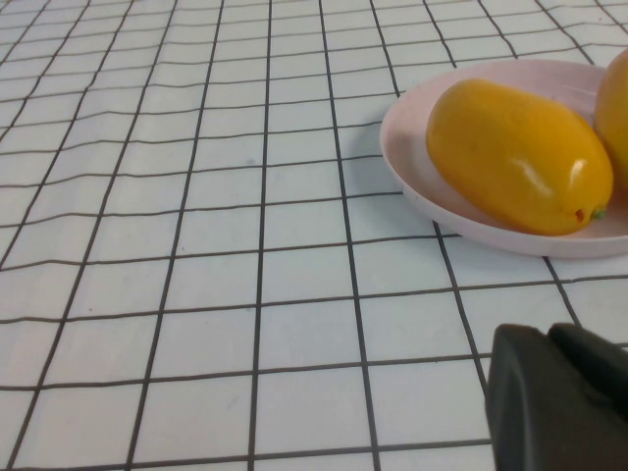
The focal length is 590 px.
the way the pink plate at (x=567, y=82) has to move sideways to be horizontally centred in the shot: left.
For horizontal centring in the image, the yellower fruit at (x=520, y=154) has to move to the left.
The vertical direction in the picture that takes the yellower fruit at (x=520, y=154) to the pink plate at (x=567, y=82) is up.
